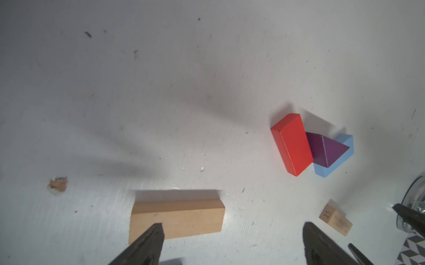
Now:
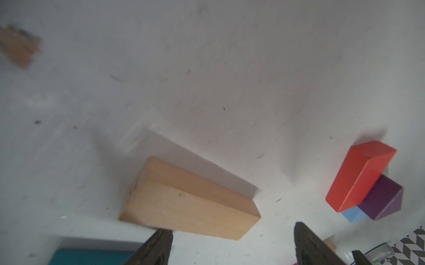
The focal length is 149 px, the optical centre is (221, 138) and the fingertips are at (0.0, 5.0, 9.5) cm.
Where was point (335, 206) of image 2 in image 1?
[293, 172]
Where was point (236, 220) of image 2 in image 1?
[206, 216]
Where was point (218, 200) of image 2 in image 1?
[183, 209]
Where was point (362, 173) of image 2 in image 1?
[287, 141]
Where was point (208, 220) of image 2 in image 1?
[185, 224]
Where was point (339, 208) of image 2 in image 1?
[295, 173]
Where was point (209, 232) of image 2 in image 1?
[193, 232]
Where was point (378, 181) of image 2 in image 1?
[308, 138]
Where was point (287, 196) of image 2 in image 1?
[249, 184]
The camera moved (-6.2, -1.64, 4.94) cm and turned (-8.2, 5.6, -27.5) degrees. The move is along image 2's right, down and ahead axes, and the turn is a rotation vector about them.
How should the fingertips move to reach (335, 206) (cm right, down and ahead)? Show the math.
Same point in image 1: (293, 172)
Lens distortion: small
Without the rotation = (293, 172) rotated by (8.2, -5.6, 27.5) degrees = (257, 174)
Shift in x = 257 - 335 = -78 px
Pixels from centre = 257 - 221 = 36 px
Depth = (focal length * move right - pixels from centre * move ahead) / shift = (149 * (-6.2) - 36 * 4.94) / (-78) = (-923.8 - 177.84) / (-78) = -1101.64 / (-78) = 14.1 cm
Right of the camera ~ 10.8 cm
Down from the camera ~ 6.0 cm
Offset = (right, down, depth) - fingertips = (10.8, 6.0, 14.1) - (0.0, 5.0, 9.5) = (10.8, 1.0, 4.6) cm
Between the fingers? no
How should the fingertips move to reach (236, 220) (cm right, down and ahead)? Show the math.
Same point in image 1: (206, 216)
Lens distortion: small
Without the rotation = (206, 216) rotated by (8.2, -5.6, 27.5) degrees = (164, 175)
Shift in x = 164 - 236 = -72 px
Pixels from centre = 164 - 221 = -57 px
Depth = (focal length * move right - pixels from centre * move ahead) / shift = (149 * (-6.2) - (-57) * 4.94) / (-72) = (-923.8 - (-281.58)) / (-72) = -642.22 / (-72) = 8.9 cm
Right of the camera ~ 0.9 cm
Down from the camera ~ 4.6 cm
Offset = (right, down, depth) - fingertips = (0.9, 4.6, 8.9) - (0.0, 5.0, 9.5) = (0.9, -0.4, -0.6) cm
Between the fingers? yes
